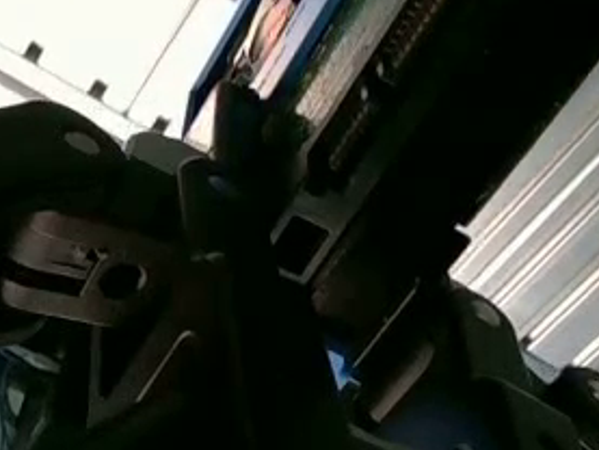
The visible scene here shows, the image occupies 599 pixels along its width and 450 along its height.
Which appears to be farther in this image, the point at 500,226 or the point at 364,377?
the point at 500,226

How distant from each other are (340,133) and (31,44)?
376mm

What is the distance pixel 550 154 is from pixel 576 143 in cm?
1.5

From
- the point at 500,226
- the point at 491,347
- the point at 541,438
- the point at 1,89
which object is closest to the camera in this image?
the point at 541,438

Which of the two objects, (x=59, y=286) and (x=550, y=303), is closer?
(x=59, y=286)

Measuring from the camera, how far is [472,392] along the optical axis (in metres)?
0.108

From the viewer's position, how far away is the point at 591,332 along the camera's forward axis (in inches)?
22.43

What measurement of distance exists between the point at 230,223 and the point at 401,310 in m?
0.037

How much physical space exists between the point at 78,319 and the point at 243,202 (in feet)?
0.091

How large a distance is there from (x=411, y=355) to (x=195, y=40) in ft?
1.173

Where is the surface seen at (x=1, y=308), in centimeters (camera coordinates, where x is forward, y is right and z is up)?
(10.4, -3.7, -1.0)

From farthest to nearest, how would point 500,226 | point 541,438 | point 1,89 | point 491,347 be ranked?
point 500,226 > point 1,89 > point 491,347 > point 541,438

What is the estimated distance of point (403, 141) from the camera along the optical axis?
125 mm

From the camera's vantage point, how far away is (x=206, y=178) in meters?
0.121

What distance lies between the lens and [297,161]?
13.3 centimetres

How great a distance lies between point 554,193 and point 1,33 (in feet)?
1.075

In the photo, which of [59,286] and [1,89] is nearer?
[59,286]

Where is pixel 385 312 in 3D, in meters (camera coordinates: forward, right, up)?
(0.136, 0.013, -0.014)

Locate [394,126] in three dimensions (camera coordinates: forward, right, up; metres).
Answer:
(0.125, 0.013, 0.014)

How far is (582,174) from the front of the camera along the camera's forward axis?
0.508 meters

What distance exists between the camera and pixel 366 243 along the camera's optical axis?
13.2 cm

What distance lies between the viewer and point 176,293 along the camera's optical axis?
0.106 meters

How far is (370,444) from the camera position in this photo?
0.093 metres
